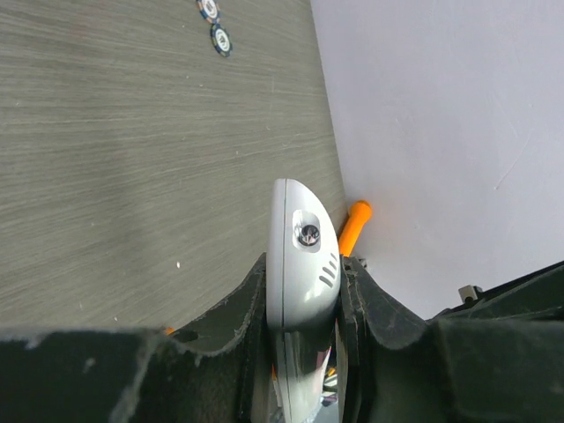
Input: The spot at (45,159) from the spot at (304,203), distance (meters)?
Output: 0.256 m.
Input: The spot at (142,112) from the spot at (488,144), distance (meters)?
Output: 0.638 m.
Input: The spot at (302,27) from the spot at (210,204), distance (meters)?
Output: 0.468 m.
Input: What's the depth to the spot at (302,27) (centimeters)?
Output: 72.9 cm.
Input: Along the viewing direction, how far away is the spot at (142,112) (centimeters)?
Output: 36.7 cm.
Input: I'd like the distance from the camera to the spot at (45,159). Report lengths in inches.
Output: 11.3 in.
